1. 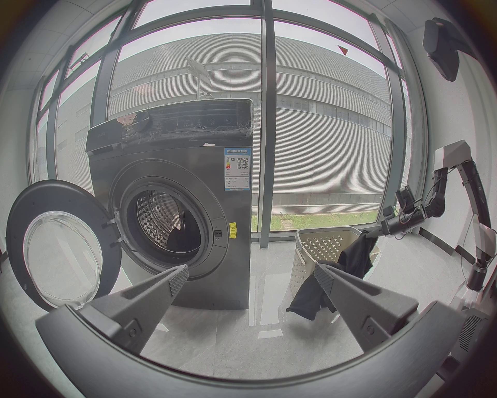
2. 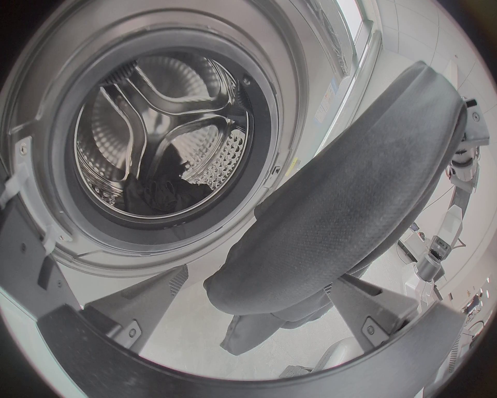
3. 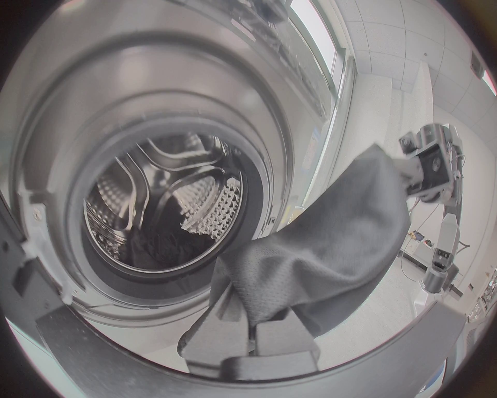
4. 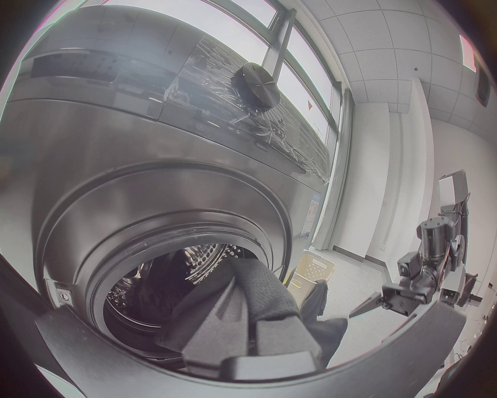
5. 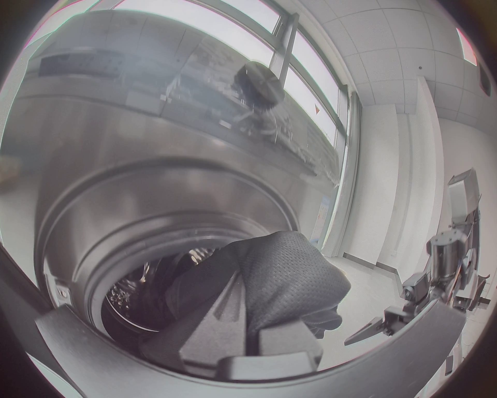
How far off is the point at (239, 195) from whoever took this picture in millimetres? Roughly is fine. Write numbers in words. One hundred fifty-seven millimetres.
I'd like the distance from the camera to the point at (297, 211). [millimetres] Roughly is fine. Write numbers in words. Two hundred twenty-eight millimetres.
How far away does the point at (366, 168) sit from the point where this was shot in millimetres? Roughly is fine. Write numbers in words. One thousand six hundred thirty-four millimetres.
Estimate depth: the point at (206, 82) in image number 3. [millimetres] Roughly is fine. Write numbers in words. One hundred three millimetres.
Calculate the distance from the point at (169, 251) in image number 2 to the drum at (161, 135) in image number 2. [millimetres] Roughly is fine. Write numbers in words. Three hundred fifteen millimetres.
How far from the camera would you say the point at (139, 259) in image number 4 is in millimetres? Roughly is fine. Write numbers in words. One hundred three millimetres.
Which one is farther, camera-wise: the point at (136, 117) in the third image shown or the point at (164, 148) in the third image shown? The point at (164, 148) in the third image shown.
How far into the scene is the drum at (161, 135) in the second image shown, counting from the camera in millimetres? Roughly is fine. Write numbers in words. Three hundred twenty-three millimetres.
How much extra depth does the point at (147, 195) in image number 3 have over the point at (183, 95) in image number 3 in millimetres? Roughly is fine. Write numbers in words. Two hundred forty-seven millimetres.
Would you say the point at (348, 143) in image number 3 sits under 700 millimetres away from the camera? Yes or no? No.
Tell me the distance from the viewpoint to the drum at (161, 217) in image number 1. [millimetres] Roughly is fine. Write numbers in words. Five hundred eighty-one millimetres.
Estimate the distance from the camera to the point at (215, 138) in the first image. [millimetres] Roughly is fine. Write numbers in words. Three hundred nine millimetres.
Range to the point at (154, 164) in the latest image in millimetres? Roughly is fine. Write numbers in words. Ninety-seven millimetres.
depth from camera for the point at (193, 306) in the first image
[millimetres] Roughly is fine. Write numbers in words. Five hundred sixteen millimetres.
